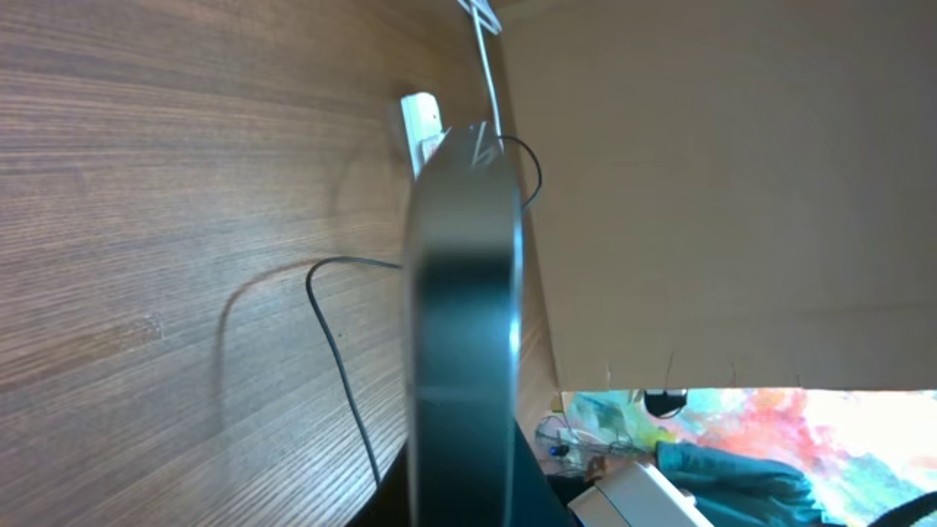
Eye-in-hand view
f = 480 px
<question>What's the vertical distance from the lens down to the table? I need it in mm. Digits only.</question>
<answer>307</answer>
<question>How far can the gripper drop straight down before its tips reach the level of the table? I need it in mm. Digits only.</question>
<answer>260</answer>
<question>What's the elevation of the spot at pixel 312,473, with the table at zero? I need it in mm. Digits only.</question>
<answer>0</answer>
